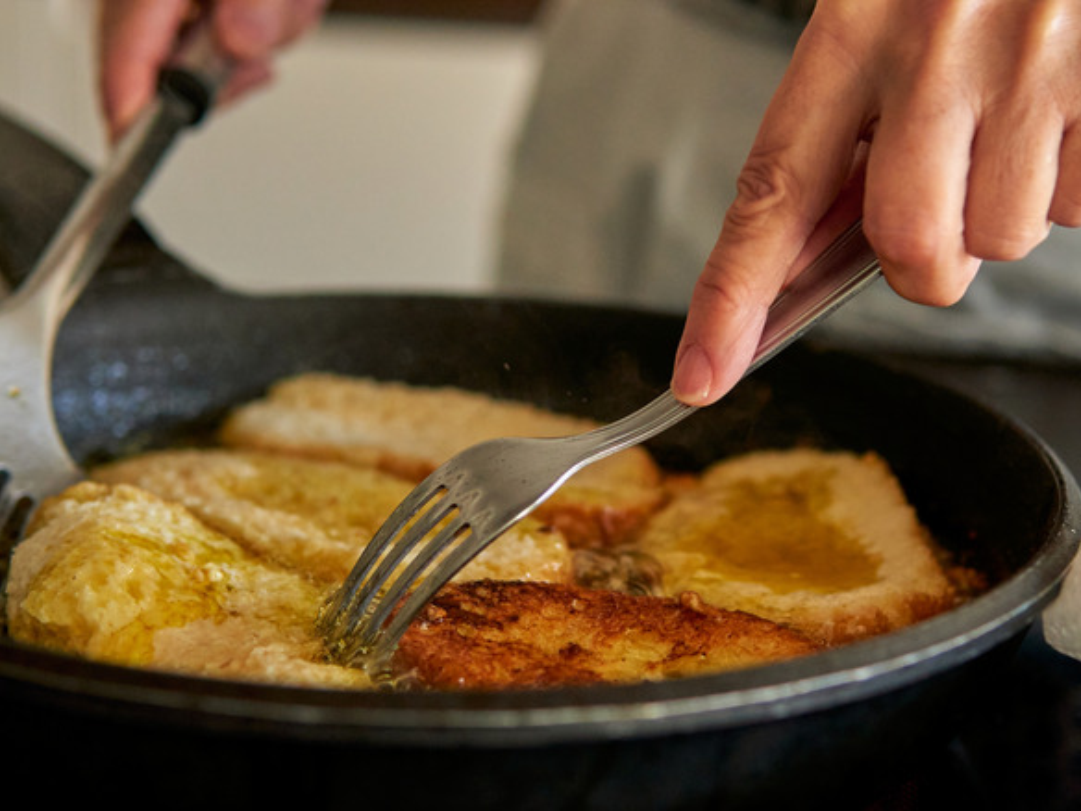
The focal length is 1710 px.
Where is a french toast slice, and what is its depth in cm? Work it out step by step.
Position in the image: (315, 511)
Edge pixels: (93, 471), (571, 567)
Apparent size = √((571 − 93)² + (567 − 471)²) = 488 px
Physical size ≈ 11.8 cm
Distance = focal length × physical size / apparent size = 1710 × 11.8 / 488 = 41.3 cm
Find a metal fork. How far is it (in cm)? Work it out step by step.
Position in the image: (530, 482)
Edge pixels: (319, 626), (869, 249)
Apparent size = √((869 − 319)² + (626 − 249)²) = 667 px
Physical size ≈ 13.0 cm
Distance = focal length × physical size / apparent size = 1710 × 13.0 / 667 = 33.3 cm
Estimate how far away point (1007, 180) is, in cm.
31.0
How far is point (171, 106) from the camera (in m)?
0.483
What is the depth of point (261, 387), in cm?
49.1
